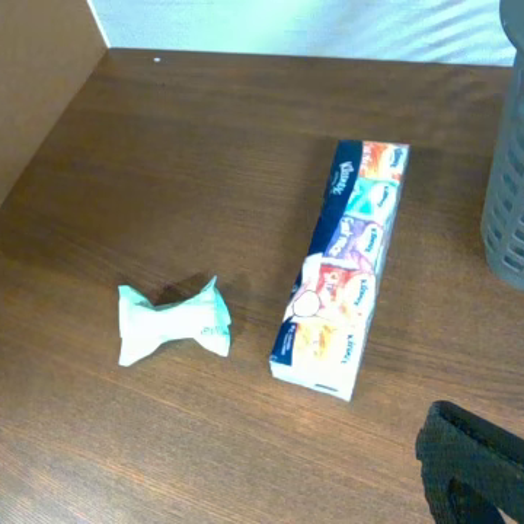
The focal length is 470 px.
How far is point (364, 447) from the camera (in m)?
0.411
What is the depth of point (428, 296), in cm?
46.2
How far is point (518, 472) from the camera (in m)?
0.068
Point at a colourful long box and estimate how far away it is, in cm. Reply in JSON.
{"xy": [315, 361], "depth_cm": 40.4}
